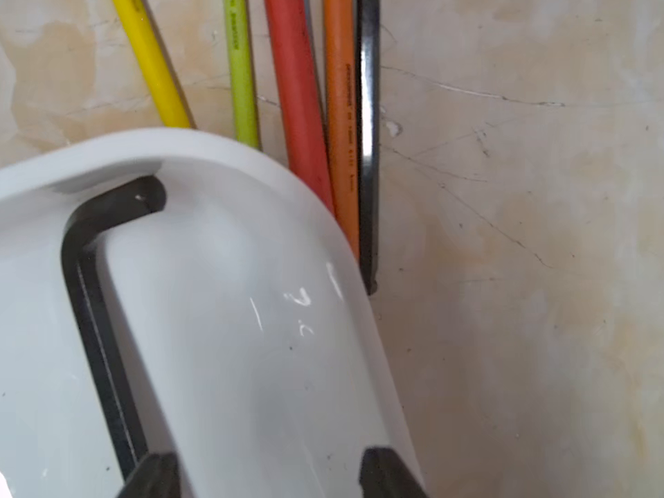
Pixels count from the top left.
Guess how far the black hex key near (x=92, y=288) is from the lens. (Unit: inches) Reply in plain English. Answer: Roughly 5.5 in.
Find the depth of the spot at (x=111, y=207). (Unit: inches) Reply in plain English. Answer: Somewhere near 5.1 in.
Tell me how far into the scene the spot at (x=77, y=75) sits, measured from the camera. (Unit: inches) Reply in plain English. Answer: I'd say 5.5 in.
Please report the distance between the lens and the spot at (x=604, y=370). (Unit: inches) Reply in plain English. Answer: About 10.4 in.
